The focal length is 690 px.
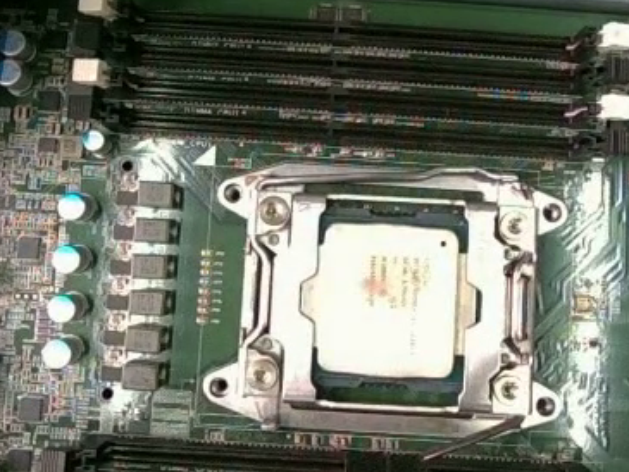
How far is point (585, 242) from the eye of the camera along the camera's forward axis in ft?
0.66

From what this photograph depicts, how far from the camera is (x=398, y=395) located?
0.648 ft

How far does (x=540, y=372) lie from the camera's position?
0.653ft

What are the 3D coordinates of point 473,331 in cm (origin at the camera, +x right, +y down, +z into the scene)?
(4.4, 2.7, 19.2)

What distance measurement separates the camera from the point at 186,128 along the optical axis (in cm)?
20.2

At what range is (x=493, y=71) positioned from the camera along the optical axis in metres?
0.20

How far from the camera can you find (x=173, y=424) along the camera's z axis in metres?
0.20

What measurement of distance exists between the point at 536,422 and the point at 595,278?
0.04m

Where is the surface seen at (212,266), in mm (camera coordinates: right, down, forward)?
(-29, 9, 201)

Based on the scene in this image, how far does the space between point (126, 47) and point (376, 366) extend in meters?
0.12

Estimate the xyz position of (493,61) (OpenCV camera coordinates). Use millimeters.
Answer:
(54, -52, 200)

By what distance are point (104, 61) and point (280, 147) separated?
0.06 metres

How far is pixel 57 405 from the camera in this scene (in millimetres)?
201

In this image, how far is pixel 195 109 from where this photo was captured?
0.20 meters

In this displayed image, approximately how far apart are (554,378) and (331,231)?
7.8cm

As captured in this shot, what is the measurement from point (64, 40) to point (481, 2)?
0.13 metres

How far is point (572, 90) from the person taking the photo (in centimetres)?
19.8

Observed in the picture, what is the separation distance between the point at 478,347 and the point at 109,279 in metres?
0.11
